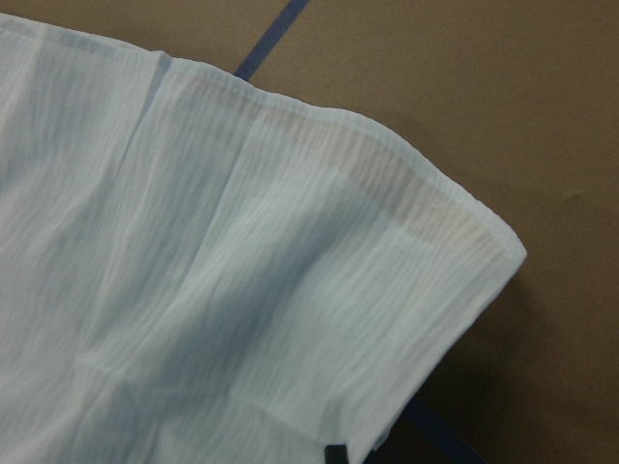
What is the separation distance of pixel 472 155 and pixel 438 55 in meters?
0.051

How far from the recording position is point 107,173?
239 millimetres

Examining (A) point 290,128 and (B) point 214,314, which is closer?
(B) point 214,314

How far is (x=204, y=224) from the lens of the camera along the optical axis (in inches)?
8.54

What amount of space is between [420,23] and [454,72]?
0.031m

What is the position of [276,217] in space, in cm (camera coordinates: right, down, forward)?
(-1.5, -0.5, 19.5)

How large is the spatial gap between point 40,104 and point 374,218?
0.704 ft

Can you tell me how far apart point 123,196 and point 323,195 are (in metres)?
0.110

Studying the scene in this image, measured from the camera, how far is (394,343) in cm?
17.1

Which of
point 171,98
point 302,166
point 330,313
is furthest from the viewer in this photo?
point 171,98

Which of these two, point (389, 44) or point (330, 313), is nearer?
point (330, 313)

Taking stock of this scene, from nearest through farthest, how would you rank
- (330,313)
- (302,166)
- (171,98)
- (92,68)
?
(330,313), (302,166), (171,98), (92,68)

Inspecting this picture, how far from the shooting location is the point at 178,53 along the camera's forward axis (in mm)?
251

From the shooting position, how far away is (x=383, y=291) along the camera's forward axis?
0.597 ft

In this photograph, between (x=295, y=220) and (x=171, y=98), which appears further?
(x=171, y=98)

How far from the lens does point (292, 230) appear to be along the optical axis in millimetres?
190

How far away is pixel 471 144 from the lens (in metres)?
0.194

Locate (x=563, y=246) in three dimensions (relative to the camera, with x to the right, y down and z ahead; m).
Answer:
(0.099, 0.006, 0.176)

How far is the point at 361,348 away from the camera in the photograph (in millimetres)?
176

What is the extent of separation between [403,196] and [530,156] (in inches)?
2.16

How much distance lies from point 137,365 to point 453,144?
0.553 feet

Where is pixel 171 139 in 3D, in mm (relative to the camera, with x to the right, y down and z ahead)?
(-70, -46, 227)

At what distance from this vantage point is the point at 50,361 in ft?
0.741
